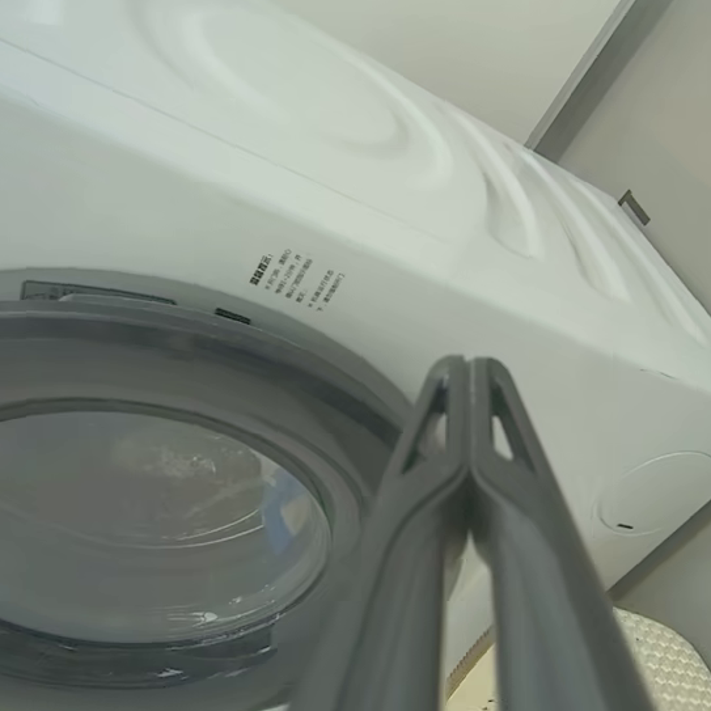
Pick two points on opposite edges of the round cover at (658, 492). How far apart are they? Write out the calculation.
Physical size ≈ 9.4 cm
Edges: (617, 528), (705, 454)
Size in pixels = sqrt((705 - 617)^2 + (528 - 454)^2) = 115 px
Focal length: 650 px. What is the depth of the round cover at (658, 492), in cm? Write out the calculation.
Distance from the camera = focal length * physical size / size in pixels = 650 * 9.4 / 115 = 53.1 cm
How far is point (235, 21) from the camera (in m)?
0.505
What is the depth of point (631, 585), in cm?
58.3
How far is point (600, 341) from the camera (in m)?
0.412
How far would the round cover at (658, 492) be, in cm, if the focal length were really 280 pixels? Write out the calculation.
Distance from the camera = focal length * physical size / size in pixels = 280 * 9.4 / 115 = 22.9 cm
